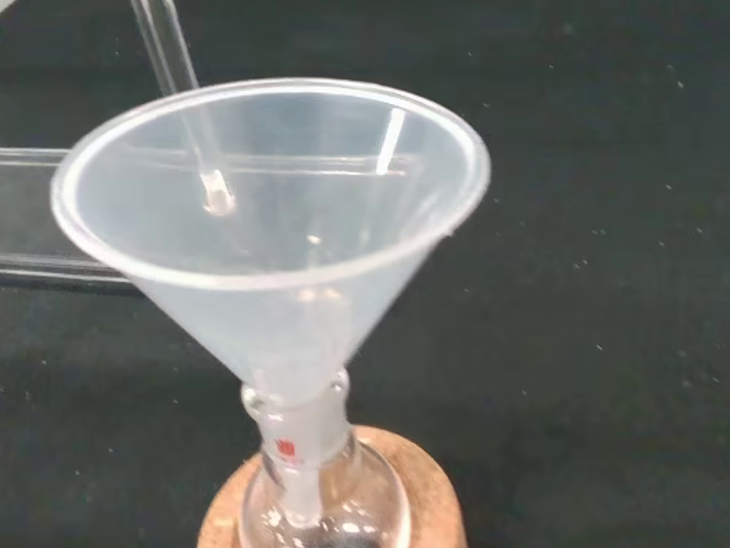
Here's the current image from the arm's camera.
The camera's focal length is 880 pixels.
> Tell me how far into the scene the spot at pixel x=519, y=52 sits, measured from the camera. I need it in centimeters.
52.0 cm
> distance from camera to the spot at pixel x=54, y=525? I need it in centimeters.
31.1 cm
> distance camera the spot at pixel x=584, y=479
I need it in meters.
0.292 m
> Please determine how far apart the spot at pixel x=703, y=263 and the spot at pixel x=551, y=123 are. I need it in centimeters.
12.8 cm
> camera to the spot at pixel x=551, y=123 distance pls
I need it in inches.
18.0 in
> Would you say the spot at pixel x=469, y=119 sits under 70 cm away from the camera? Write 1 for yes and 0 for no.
1
